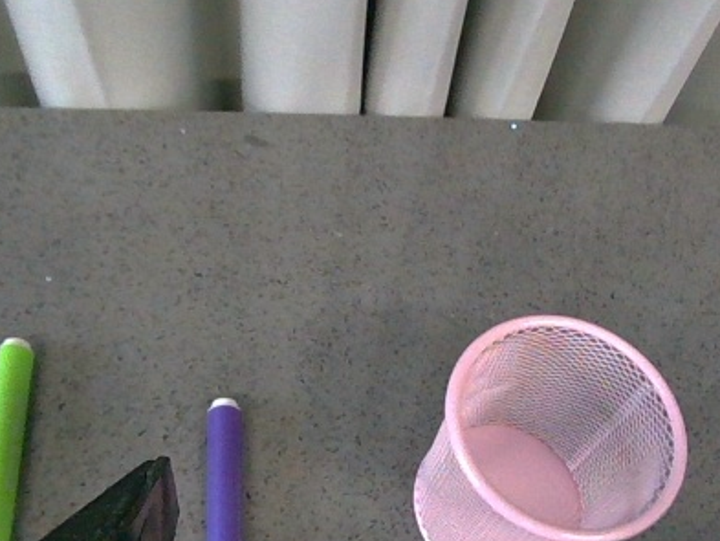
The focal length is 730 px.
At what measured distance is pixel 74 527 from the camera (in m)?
0.082

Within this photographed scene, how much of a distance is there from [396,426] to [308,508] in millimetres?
60

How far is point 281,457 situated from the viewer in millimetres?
340

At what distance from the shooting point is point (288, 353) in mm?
376

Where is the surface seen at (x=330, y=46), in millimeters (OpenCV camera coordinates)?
(-17, -134, 455)

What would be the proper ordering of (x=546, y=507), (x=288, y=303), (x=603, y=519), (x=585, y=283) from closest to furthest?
(x=603, y=519), (x=546, y=507), (x=288, y=303), (x=585, y=283)

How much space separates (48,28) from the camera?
429 mm

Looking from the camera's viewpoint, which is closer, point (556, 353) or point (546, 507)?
point (556, 353)

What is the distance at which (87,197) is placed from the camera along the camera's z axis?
16.88 inches

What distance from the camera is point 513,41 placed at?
18.10 inches

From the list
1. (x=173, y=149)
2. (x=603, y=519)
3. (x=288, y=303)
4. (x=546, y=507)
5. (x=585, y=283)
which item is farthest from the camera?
(x=173, y=149)

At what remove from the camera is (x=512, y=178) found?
1.567 feet

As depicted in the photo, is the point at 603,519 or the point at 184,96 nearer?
the point at 603,519

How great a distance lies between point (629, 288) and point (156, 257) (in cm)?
27.2

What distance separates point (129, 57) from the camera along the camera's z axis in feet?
1.476

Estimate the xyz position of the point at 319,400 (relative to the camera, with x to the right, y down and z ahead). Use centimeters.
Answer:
(-2.0, 6.5, 36.1)

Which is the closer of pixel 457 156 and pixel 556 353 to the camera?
pixel 556 353

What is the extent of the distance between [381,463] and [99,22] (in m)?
0.285

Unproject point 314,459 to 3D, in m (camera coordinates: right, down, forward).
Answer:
(-0.022, 0.089, 0.340)

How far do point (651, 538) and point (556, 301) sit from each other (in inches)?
5.54

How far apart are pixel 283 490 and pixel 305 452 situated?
2.2 cm

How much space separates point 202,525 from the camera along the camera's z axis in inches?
12.44

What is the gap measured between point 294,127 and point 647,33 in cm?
23.8
